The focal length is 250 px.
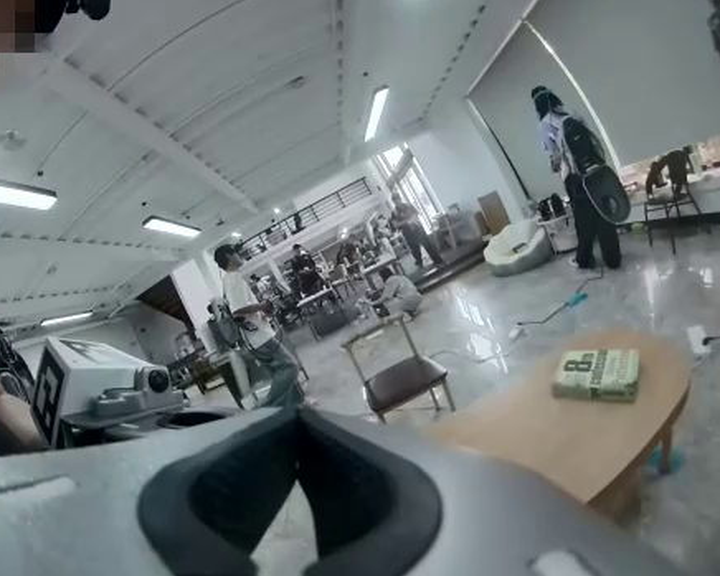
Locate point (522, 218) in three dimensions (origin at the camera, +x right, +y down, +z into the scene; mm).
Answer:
(2698, -1095, 3850)

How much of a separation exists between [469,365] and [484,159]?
3616mm

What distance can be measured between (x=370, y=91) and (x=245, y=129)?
177.9cm

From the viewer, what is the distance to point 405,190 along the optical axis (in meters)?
4.873

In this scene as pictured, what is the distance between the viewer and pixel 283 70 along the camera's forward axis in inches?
70.91

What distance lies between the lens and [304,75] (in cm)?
200.7

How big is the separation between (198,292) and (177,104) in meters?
3.453

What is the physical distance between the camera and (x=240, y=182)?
10.616ft

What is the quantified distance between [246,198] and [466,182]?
4.110 m

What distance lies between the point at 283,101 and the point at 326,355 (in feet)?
10.833

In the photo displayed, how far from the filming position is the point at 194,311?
3970mm

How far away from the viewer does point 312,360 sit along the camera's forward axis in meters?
3.557

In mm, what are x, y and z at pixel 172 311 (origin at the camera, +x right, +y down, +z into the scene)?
(-3666, 485, 4007)

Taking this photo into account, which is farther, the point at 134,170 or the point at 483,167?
the point at 483,167

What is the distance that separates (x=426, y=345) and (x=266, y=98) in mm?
3010

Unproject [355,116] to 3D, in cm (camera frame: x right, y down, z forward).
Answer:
(4.4, -250.5, 326.0)

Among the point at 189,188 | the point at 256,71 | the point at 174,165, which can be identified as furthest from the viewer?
the point at 189,188

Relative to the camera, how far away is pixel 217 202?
3334 millimetres

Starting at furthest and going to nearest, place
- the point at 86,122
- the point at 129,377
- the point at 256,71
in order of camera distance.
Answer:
the point at 256,71, the point at 86,122, the point at 129,377

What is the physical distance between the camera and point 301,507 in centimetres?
108.2

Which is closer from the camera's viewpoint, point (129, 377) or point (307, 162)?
point (129, 377)

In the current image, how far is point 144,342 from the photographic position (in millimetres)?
3816
